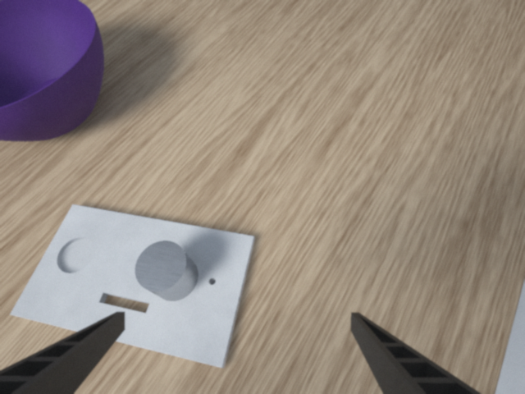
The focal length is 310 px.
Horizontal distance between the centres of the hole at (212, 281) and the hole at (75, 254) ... 13.1 centimetres
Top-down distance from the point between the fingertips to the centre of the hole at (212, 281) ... 6.3 centimetres
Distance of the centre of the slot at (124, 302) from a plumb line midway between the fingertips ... 11.8 centimetres
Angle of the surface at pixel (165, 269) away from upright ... 90 degrees
